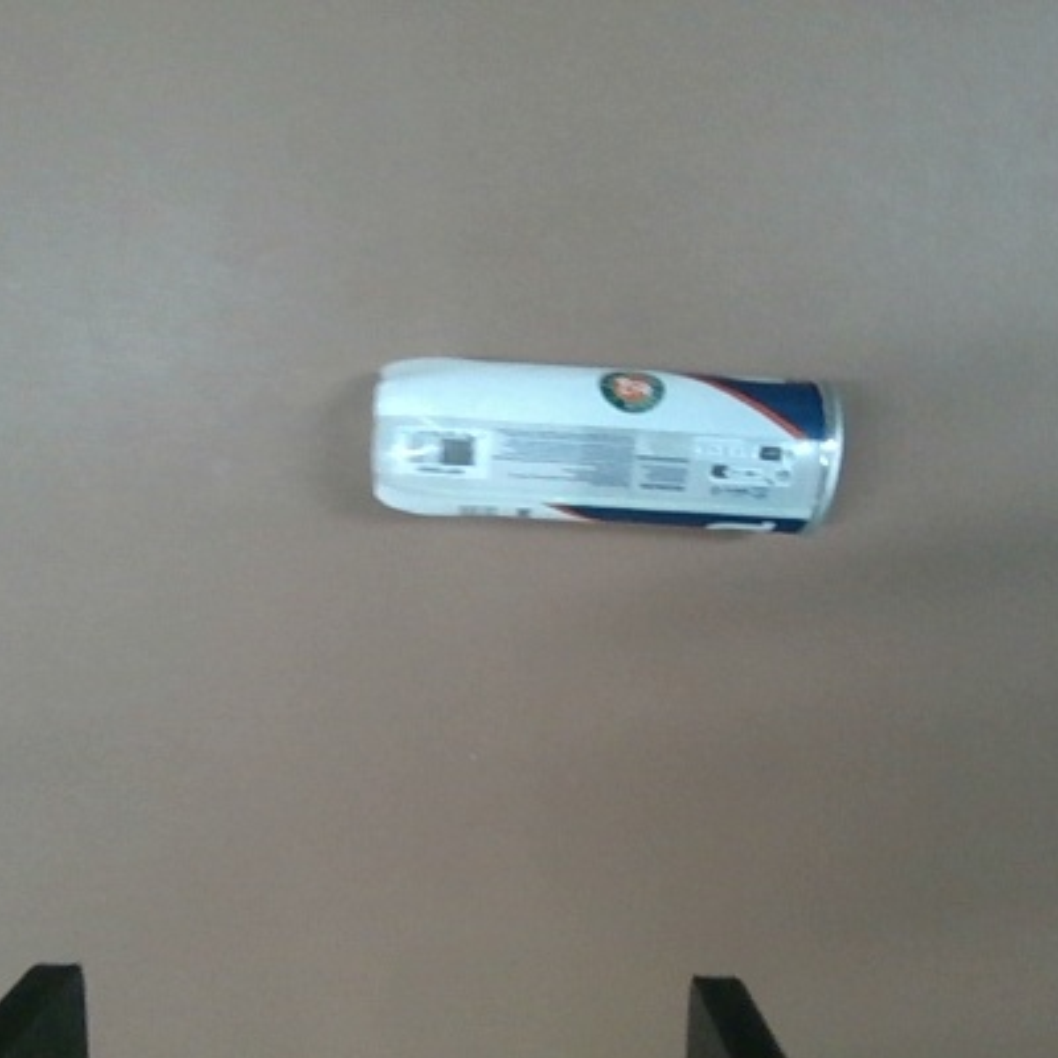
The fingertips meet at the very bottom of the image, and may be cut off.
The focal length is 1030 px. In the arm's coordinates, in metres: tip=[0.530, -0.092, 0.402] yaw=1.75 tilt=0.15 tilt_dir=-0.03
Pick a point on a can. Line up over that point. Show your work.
Can: pixel (477, 437)
Going straight down, the gripper lands at: (457, 584)
Error right in the image ~ 0.013 m
Error up in the image ~ 0.081 m
Image right, in the arm's axes = (cos(yaw), sin(yaw)) = (cos(1.75), sin(1.75)) = (-0.178, 0.984)
Image up, in the arm's axes = (-sin(yaw), cos(yaw)) = (-0.984, -0.178)
Move = error right * image right + error up * image up = 0.013 * (-0.178, 0.984) + 0.081 * (-0.984, -0.178) = (-0.082, -0.002) m
Goal = tip + move = (0.530, -0.092) + (-0.082, -0.002) = (0.448, -0.094) m
Distance to move = sqrt((-0.082)**2 + (-0.002)**2) = 0.082 m
Lined up already (within 0.02 m)? 0.082 >= 0.02, so no
